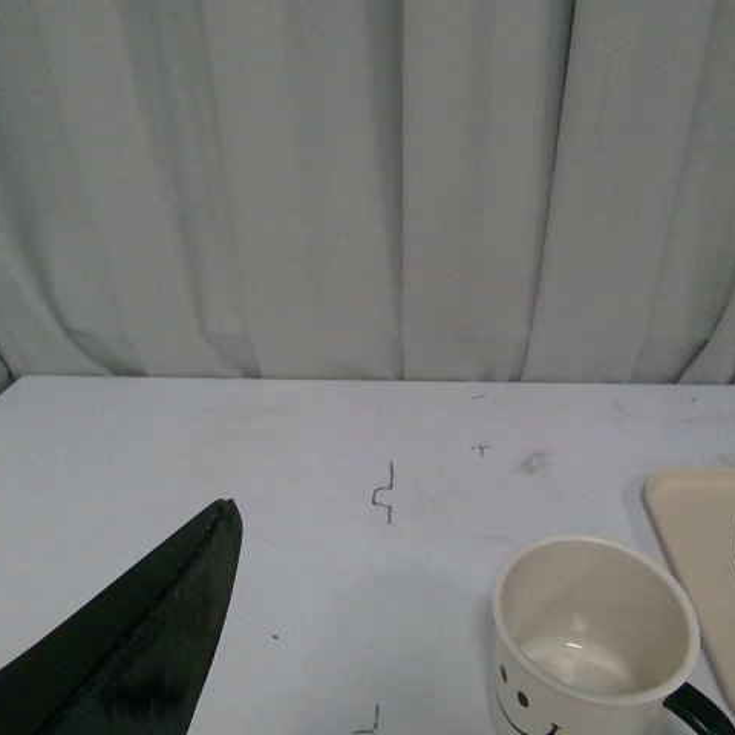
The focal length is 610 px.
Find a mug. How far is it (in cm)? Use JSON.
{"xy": [593, 643], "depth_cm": 36.2}
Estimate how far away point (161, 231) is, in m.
0.504
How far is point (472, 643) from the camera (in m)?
0.364
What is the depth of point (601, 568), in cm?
32.9
